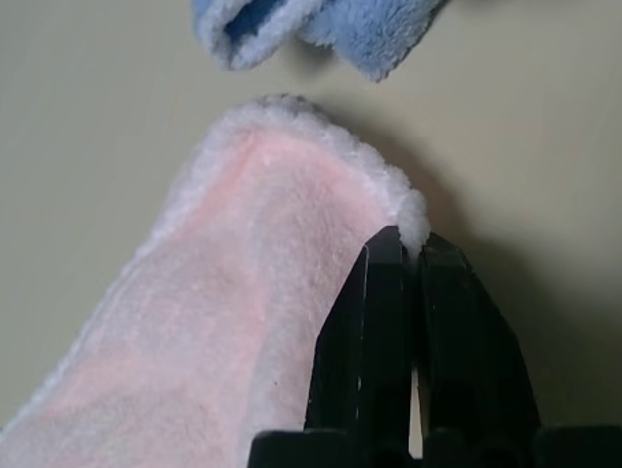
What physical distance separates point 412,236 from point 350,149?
0.097 feet

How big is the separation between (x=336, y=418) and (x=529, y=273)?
6.1 cm

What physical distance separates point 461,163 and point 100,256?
0.613ft

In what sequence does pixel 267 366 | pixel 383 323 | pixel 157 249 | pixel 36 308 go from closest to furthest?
pixel 383 323, pixel 267 366, pixel 157 249, pixel 36 308

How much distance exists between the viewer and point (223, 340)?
155 mm

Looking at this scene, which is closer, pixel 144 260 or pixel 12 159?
pixel 144 260

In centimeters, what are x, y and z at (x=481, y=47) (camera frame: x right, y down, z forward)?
(4.5, -4.9, 13.5)

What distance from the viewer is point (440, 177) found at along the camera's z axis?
13.6 cm

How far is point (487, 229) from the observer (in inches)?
4.89

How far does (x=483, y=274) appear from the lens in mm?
124

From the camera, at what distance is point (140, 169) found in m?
0.251

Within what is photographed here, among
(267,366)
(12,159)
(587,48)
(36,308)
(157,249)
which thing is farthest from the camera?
(12,159)

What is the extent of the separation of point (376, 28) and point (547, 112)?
0.050 metres

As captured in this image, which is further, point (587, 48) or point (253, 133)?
point (253, 133)

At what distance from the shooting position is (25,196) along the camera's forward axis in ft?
1.159

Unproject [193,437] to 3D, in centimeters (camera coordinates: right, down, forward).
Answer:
(-3.3, 5.7, 15.7)

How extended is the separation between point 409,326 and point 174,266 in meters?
0.103

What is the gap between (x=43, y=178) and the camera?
1.111ft

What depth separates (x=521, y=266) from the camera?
0.382 feet

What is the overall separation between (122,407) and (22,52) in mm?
387

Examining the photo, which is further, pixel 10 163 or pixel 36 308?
pixel 10 163

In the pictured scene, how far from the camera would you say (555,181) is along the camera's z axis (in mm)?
114

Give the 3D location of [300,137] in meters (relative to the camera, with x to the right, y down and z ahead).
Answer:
(-0.003, -0.026, 0.143)
